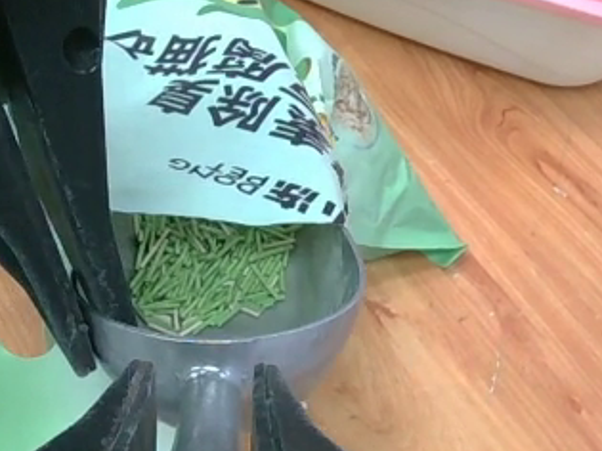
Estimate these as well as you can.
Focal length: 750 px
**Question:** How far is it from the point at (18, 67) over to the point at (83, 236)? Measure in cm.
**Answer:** 4.0 cm

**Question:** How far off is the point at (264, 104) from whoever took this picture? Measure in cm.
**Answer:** 26.6 cm

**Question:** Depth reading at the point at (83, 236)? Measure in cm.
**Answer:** 16.5 cm

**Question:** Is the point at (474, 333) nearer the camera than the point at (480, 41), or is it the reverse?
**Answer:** the point at (474, 333)

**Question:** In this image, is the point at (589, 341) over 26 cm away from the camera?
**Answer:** yes

